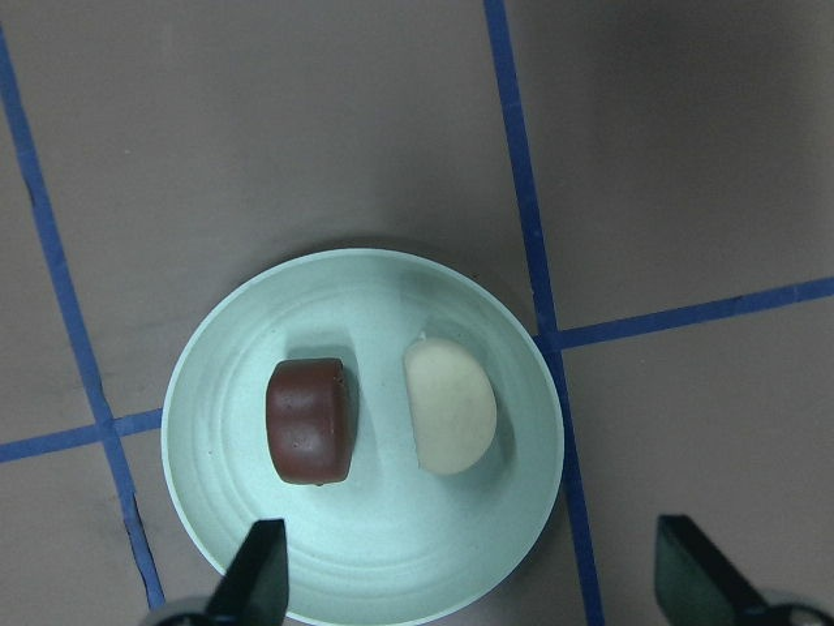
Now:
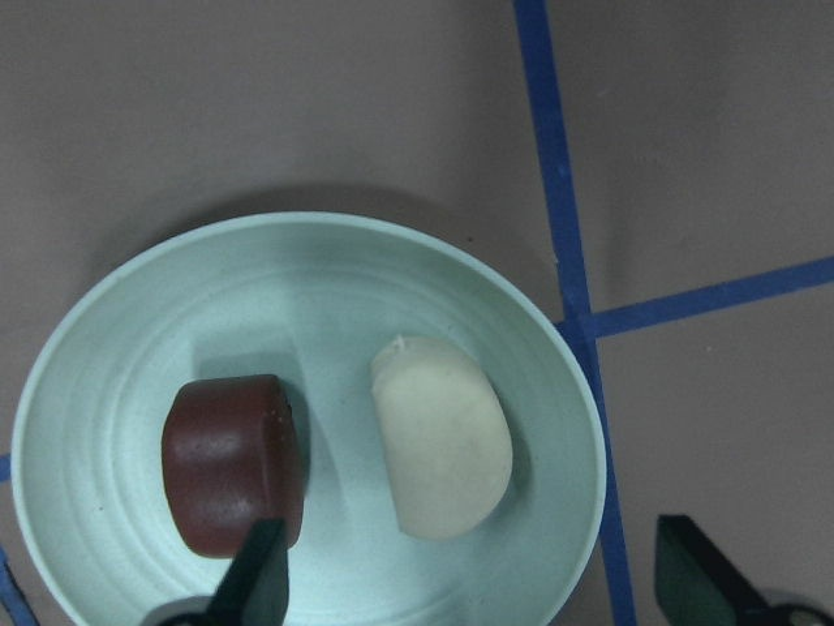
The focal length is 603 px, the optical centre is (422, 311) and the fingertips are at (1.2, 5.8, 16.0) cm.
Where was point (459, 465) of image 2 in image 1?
[460, 416]
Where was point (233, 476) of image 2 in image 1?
[310, 419]
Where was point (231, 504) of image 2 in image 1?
[308, 439]
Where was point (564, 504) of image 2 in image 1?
[537, 467]
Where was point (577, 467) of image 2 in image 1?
[545, 439]
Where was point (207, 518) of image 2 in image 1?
[292, 447]
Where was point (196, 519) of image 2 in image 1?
[284, 447]
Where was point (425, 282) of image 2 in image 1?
[442, 301]
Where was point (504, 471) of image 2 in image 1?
[491, 425]
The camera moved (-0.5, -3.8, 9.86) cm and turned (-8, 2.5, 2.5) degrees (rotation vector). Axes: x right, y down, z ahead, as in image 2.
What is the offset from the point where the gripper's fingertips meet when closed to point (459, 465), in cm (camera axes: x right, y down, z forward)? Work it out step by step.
Same point in image 1: (460, 416)
Lens distortion: small
With the camera's turn undone = (460, 416) rotated by (8, -2.5, -2.5) degrees = (436, 330)
Parallax in y = 330 − 465 = -135 px
Pixels from centre = 330 − 311 = 19 px
Depth = (focal length × move down − pixels from centre × move ahead) / parallax = (603 × (-3.8) − 19 × 9.86) / (-135) = (-2291.4 − 187.34) / (-135) = -2478.74 / (-135) = 18.4 cm
Right of the camera = (x − centre x) × depth / focal length = (459 − 422) × 18.4 / 603 = 1.1 cm
Down from the camera = (y − centre y) × depth / focal length = (465 − 311) × 18.4 / 603 = 4.7 cm
Offset = (right, down, depth) − fingertips = (1.1, 4.7, 18.4) − (1.2, 5.8, 16.0) = (-0.1, -1.1, 2.4) cm
Between the fingers? no
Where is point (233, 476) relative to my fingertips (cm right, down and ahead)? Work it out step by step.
Same point in image 1: (310, 419)
Lens distortion: small
With the camera's turn undone = (310, 419) rotated by (8, -2.5, -2.5) degrees = (287, 340)
Parallax in y = 340 − 476 = -136 px
Pixels from centre = 340 − 311 = 29 px
Depth = (focal length × move down − pixels from centre × move ahead) / parallax = (603 × (-3.8) − 29 × 9.86) / (-136) = (-2291.4 − 285.94) / (-136) = -2577.34 / (-136) = 19.0 cm
Right of the camera = (x − centre x) × depth / focal length = (233 − 422) × 19.0 / 603 = -6.0 cm
Down from the camera = (y − centre y) × depth / focal length = (476 − 311) × 19.0 / 603 = 5.2 cm
Offset = (right, down, depth) − fingertips = (-6.0, 5.2, 19.0) − (1.2, 5.8, 16.0) = (-7.2, -0.6, 3.0) cm
Between the fingers? no
